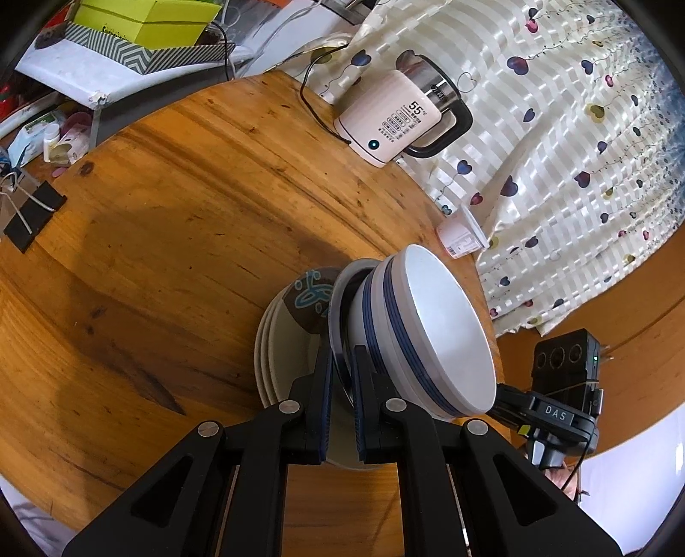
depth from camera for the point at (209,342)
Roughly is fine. Roughly 6 inches
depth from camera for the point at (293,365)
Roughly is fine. Roughly 6 inches
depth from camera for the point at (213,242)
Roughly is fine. Roughly 7 inches
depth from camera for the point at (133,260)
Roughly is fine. Roughly 5 inches
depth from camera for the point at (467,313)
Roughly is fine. Roughly 7 inches
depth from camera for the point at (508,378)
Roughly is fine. Roughly 39 inches
